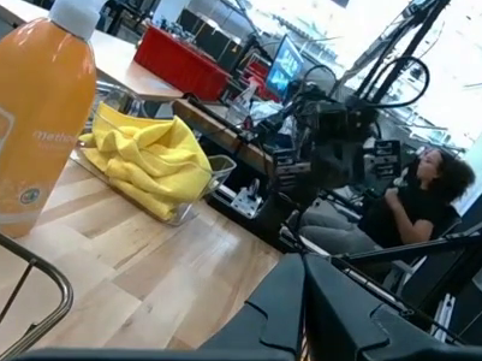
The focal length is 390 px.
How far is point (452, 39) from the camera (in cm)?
463.8
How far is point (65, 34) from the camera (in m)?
0.309
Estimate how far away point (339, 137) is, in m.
0.570
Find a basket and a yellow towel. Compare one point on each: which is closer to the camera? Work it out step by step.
Basket: at (170, 59), depth: about 217.8 cm
Yellow towel: at (146, 153), depth: about 60.4 cm
Compare the depths: 60.4 < 217.8
Closer: yellow towel
